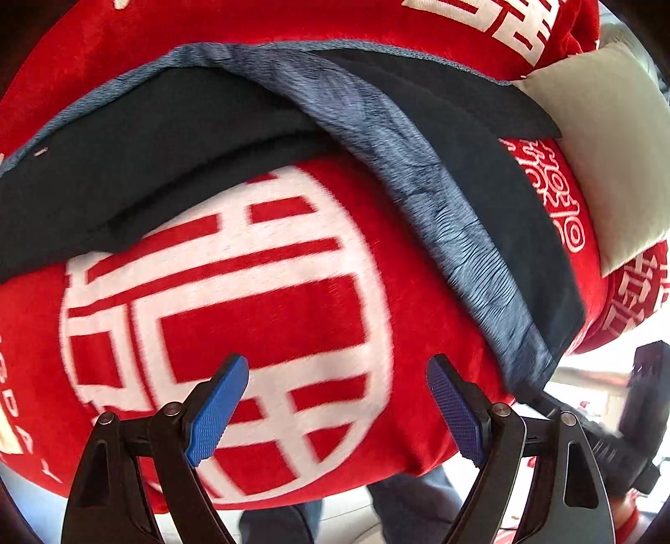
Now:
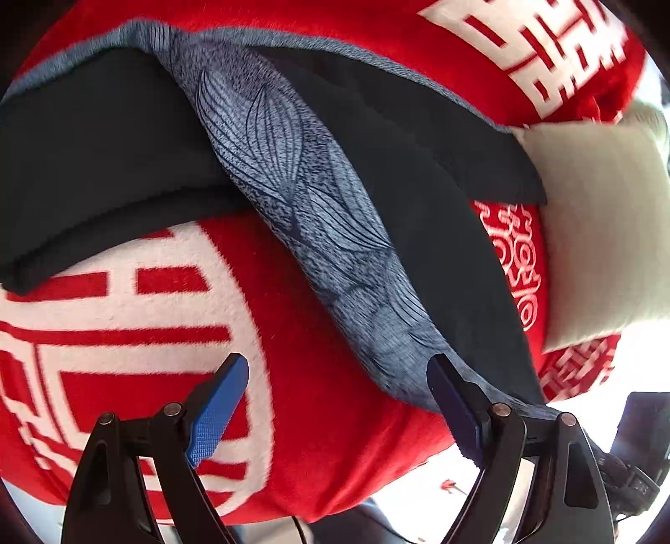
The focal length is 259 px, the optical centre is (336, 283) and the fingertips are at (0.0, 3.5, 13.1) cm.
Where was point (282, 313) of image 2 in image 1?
[381, 221]
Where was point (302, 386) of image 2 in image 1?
[411, 283]
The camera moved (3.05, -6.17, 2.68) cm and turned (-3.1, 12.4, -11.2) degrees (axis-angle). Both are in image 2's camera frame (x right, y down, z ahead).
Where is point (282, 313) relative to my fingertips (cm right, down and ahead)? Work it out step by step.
Match in image 1: (381, 221)
Lens distortion: small
Corrected for the turn = (381, 221) rotated by (3.1, -12.4, 11.2) degrees = (338, 212)
Parallax in y = 212 − 313 = -101 px
Pixels from centre = 212 − 283 = -71 px
Depth = (focal length × move down − pixels from centre × move ahead) / parallax = (259 × (-6.17) − (-71) × 2.68) / (-101) = (-1598.03 − (-190.28)) / (-101) = -1407.75 / (-101) = 13.9 cm
Right of the camera = (x − centre x) × depth / focal length = (282 − 336) × 13.9 / 259 = -2.9 cm
Down from the camera = (y − centre y) × depth / focal length = (313 − 283) × 13.9 / 259 = 1.6 cm
From the fingertips = (right, down, depth) − fingertips = (-2.9, 1.6, 13.9) − (0.0, 3.5, 13.1) = (-2.9, -1.9, 0.8) cm
Between the fingers? maybe
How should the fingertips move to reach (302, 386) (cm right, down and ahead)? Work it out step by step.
Match in image 1: (411, 283)
Lens distortion: small
Corrected for the turn = (411, 283) rotated by (3.1, -12.4, 11.2) degrees = (353, 278)
Parallax in y = 278 − 386 = -108 px
Pixels from centre = 278 − 283 = -5 px
Depth = (focal length × move down − pixels from centre × move ahead) / parallax = (259 × (-6.17) − (-5) × 2.68) / (-108) = (-1598.03 − (-13.4)) / (-108) = -1584.63 / (-108) = 14.7 cm
Right of the camera ≈ -2.0 cm
Down from the camera ≈ 6.2 cm
From the fingertips = (right, down, depth) − fingertips = (-2.0, 6.2, 14.7) − (0.0, 3.5, 13.1) = (-2.0, 2.7, 1.6) cm
Between the fingers? no
